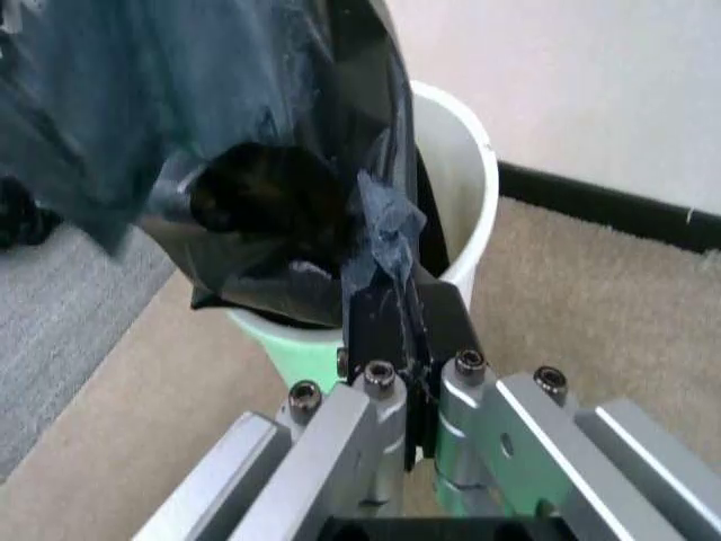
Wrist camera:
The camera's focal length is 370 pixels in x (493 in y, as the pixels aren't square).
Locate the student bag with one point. Not visible.
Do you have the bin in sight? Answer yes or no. Yes.
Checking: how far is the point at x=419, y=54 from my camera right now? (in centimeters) About 59.6 centimeters.
